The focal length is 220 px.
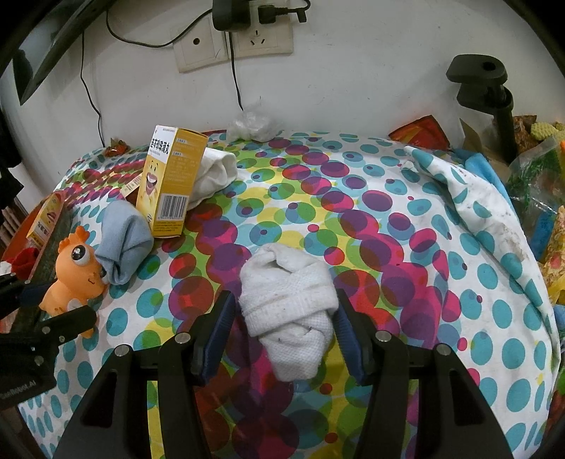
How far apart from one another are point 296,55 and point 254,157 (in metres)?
0.148

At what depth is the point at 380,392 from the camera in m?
0.048

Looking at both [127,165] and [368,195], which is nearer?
[368,195]

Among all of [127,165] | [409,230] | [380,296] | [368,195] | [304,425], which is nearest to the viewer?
[304,425]

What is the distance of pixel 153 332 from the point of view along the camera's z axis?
11.9 cm

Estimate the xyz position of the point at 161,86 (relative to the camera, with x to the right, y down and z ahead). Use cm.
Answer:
(-19.5, -24.8, 24.6)

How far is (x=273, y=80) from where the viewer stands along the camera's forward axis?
9.08 inches

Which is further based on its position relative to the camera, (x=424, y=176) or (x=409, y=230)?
(x=424, y=176)

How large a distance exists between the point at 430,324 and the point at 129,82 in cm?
50.1

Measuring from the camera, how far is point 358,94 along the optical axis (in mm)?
221

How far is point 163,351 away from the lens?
0.067 m

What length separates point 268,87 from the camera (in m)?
0.239

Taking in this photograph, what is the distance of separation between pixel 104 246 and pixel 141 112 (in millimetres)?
321

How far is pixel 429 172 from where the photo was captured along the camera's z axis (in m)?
0.173

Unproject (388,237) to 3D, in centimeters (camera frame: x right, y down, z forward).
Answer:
(8.1, -0.2, 15.2)

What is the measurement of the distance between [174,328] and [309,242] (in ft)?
0.366

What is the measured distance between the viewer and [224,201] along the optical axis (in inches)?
7.68

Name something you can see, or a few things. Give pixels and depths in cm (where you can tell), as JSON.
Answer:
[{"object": "black clamp stand", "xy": [484, 91]}, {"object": "rolled white sock", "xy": [289, 310], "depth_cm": 9.1}, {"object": "toy", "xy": [76, 272]}]
